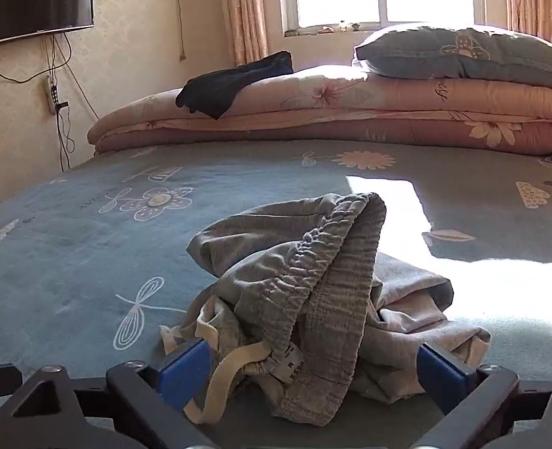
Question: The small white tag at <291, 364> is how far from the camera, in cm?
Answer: 28

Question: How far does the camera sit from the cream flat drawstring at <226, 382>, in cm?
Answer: 25

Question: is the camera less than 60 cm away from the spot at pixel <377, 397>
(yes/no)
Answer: Yes

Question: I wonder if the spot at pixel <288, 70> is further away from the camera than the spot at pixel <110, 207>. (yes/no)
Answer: Yes

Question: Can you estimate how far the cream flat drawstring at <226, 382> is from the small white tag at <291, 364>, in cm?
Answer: 6

